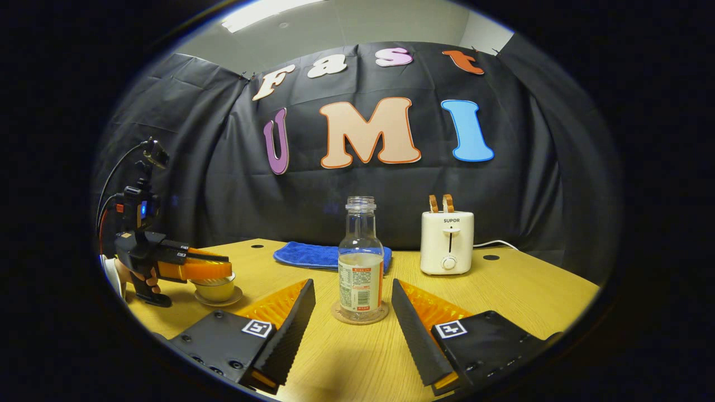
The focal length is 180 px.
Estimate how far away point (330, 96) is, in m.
0.68
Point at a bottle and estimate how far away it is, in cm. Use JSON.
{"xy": [360, 259], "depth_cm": 20.3}
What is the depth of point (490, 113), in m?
0.47
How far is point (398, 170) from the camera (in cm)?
60.6
